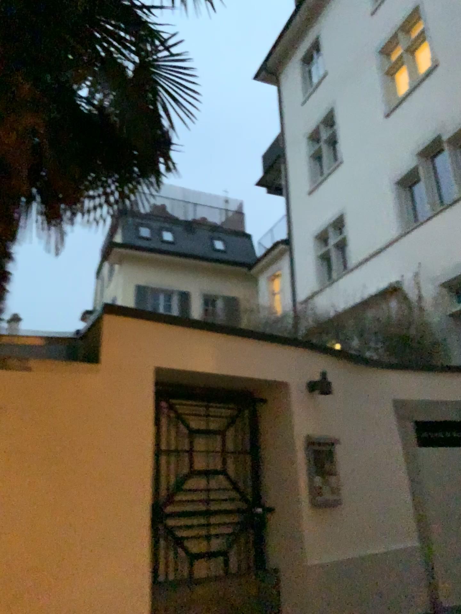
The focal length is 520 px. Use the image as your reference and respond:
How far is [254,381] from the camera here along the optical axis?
4.56m

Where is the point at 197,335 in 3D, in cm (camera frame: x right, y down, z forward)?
(-27, 29, 421)

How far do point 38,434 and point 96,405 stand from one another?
411mm

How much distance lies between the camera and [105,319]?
3.85m

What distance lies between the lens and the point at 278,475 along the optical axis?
459cm

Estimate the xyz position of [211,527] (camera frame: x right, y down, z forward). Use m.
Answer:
(-0.15, 1.87, 4.24)

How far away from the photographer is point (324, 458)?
14.9 ft

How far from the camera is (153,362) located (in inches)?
153

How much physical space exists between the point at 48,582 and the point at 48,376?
4.05ft

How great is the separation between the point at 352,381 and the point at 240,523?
1.65m

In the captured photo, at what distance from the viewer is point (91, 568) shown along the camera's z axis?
3.19m

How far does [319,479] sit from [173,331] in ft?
6.00

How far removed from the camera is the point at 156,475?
161 inches

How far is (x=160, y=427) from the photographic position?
4250 millimetres

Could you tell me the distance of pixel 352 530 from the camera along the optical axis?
175 inches

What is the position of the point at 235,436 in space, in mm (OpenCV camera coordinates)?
(52, 1227, 4641)

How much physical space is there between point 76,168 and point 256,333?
220cm

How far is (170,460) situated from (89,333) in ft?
4.24
